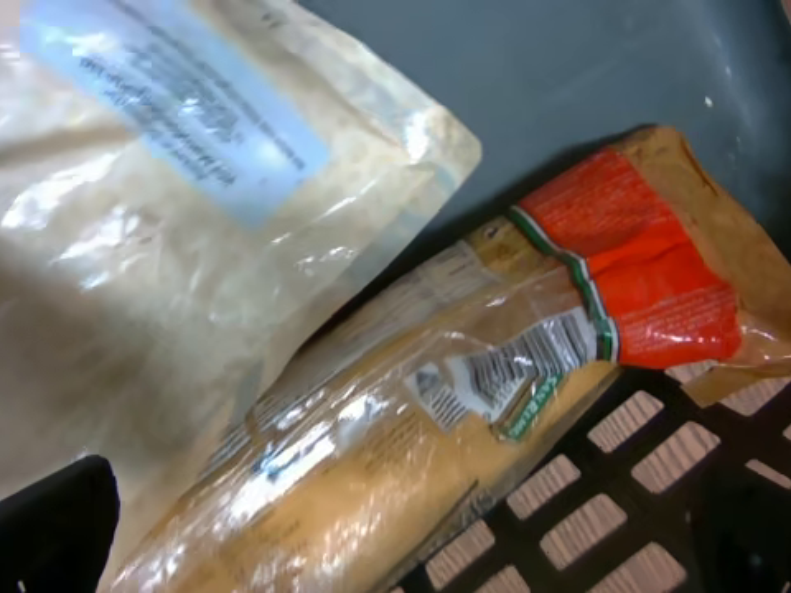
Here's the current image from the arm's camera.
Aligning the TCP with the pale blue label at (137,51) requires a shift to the left.
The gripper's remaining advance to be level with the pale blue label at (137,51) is 76mm.
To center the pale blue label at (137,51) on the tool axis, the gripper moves 63mm to the left and 69mm up.
